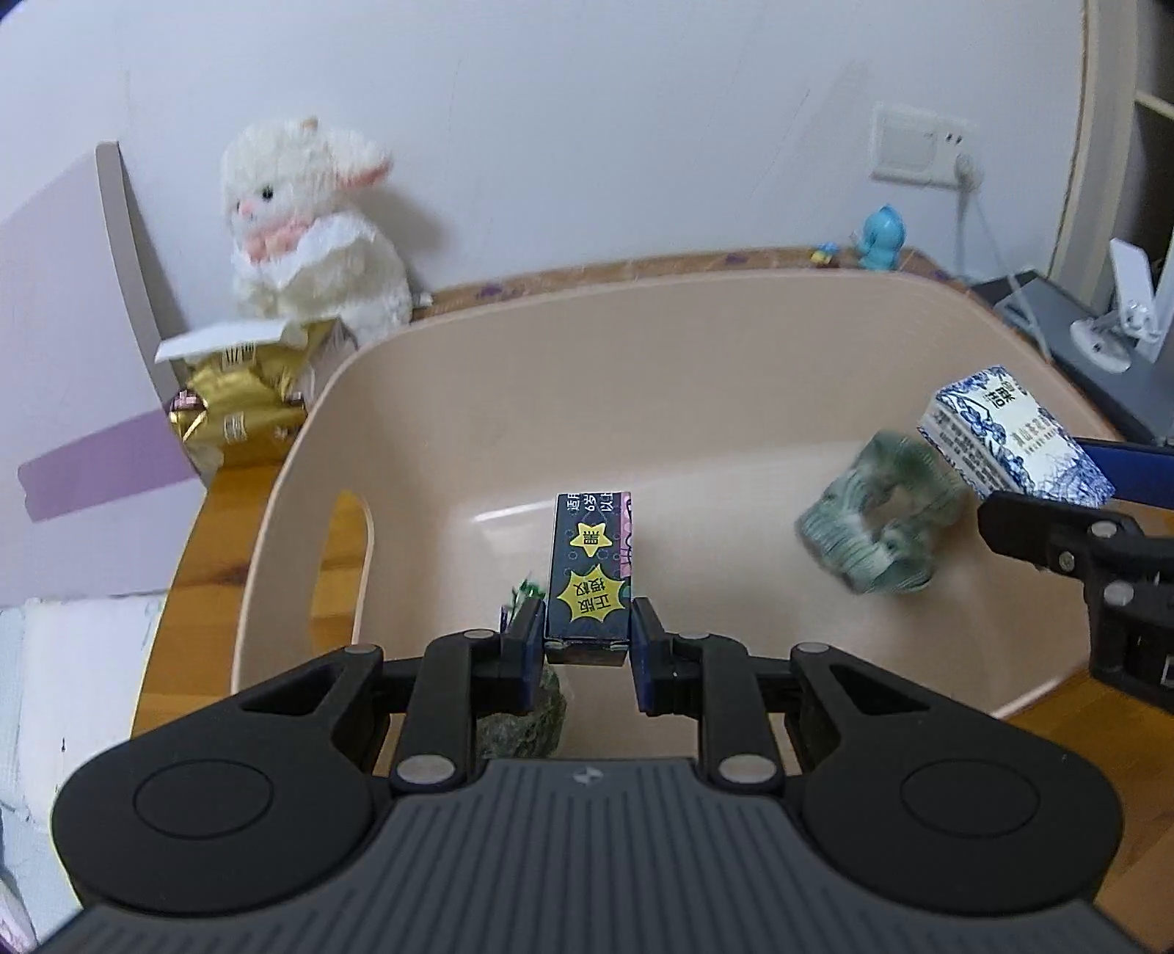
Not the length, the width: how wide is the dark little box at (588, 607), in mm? It's about 22 millimetres across.
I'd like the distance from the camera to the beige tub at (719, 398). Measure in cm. 27.7 centimetres.
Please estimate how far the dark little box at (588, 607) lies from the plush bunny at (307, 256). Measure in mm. About 364 millimetres, straight-line.
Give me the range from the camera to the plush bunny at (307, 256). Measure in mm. About 355 millimetres.
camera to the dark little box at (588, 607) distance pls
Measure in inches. Approximately 5.7 inches.
